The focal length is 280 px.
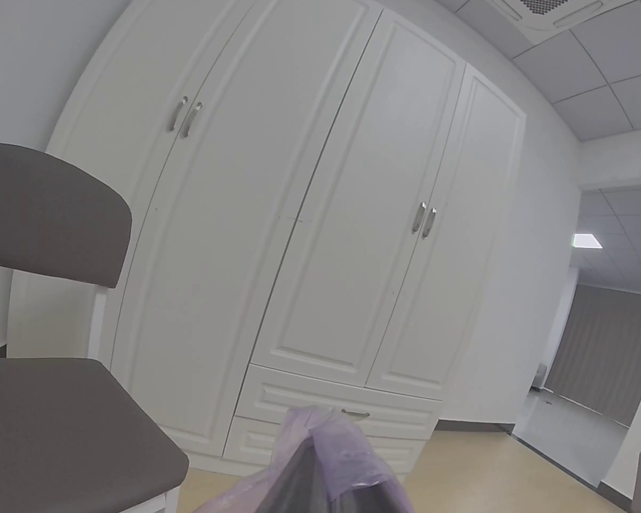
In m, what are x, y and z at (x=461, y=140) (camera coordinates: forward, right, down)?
(0.950, 0.525, -0.452)

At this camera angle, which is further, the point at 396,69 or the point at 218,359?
the point at 396,69

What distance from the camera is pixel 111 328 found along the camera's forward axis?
657 mm

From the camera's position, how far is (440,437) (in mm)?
1506

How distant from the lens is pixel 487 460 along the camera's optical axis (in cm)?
129.2

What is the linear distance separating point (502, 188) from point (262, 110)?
0.954 meters

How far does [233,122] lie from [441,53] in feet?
2.791

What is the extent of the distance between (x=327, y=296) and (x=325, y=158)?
0.412m

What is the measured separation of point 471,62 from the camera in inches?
64.86

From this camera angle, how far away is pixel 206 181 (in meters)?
0.728

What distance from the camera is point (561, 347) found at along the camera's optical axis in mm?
4474

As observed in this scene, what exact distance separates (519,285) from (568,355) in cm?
486.5

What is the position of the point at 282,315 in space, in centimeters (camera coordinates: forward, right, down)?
(78.9, -11.2, 17.0)

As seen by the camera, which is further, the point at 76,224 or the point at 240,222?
the point at 240,222

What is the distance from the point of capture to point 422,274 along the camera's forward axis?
91.3cm

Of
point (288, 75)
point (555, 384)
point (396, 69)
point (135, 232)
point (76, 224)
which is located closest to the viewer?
point (76, 224)

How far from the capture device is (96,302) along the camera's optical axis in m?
0.487

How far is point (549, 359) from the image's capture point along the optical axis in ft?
14.639

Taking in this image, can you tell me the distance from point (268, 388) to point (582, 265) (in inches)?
274.01

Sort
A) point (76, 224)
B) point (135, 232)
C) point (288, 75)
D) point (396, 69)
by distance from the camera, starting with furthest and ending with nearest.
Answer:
point (396, 69) > point (288, 75) > point (135, 232) > point (76, 224)

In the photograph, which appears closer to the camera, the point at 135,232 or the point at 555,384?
the point at 135,232

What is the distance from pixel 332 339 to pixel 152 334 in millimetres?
537

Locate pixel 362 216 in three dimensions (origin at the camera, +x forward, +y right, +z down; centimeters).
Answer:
(85.0, 12.8, -12.6)
